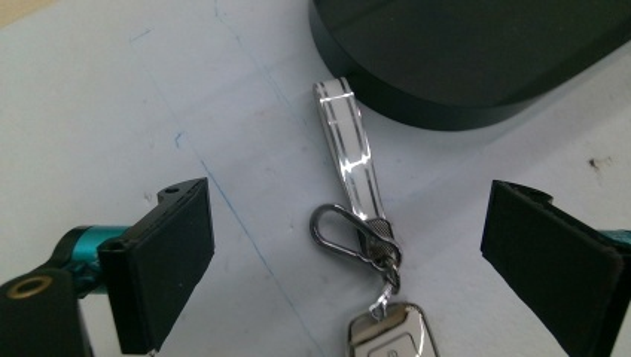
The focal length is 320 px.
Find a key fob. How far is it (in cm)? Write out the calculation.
Pixel: (395, 336)
Opposite edges: (348, 330), (429, 330)
Apparent span = 429 - 348 = 81 px
True span: about 3.5 cm
Depth = focal length * true span / apparent span = 320 * 3.5 / 81 = 13.8 cm
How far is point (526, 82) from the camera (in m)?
0.180
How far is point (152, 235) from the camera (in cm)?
6.8
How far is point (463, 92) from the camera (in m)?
0.178
